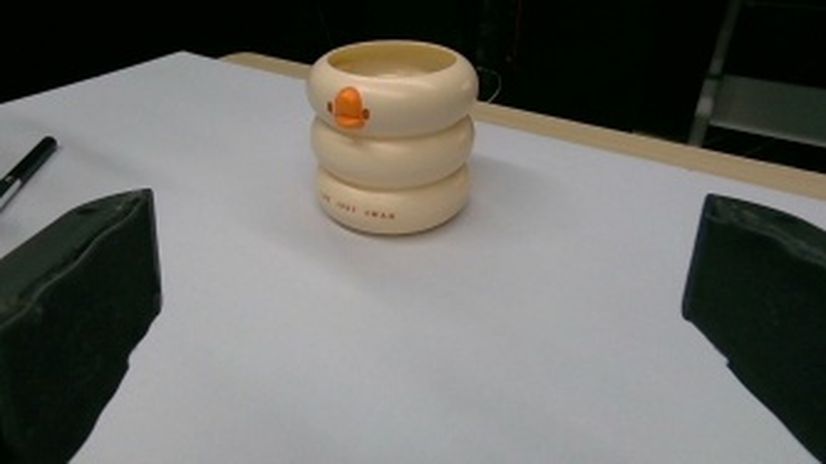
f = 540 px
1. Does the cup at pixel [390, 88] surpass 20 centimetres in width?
No.
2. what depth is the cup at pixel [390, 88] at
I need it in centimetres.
28.4 centimetres.
